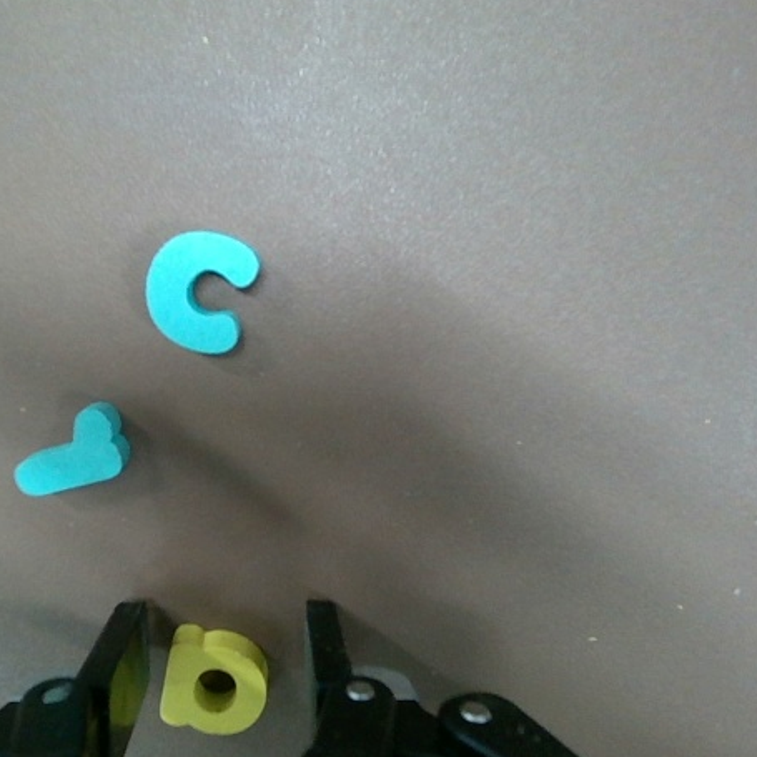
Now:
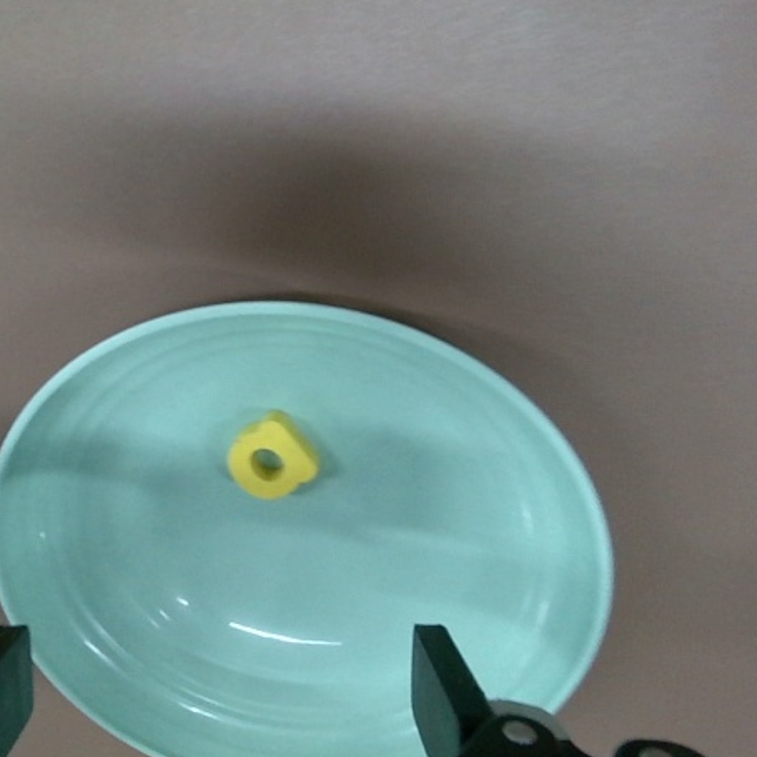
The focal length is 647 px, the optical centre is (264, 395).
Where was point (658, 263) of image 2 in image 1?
out of view
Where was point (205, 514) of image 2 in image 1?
out of view
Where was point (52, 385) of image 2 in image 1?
out of view
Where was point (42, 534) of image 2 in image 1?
out of view
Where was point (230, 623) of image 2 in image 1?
out of view
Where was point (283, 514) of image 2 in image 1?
out of view
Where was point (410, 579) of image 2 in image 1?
out of view
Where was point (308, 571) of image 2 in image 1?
out of view
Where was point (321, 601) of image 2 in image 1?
out of view
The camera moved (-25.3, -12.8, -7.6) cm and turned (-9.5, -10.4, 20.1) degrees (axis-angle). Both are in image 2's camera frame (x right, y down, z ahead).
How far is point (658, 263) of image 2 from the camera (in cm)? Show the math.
Match in image 1: out of view, so can't triangulate
Depth by eye ~ 17.4 cm
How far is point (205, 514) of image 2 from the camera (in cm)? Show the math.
Match in image 1: out of view, so can't triangulate
Depth by eye ~ 22.3 cm
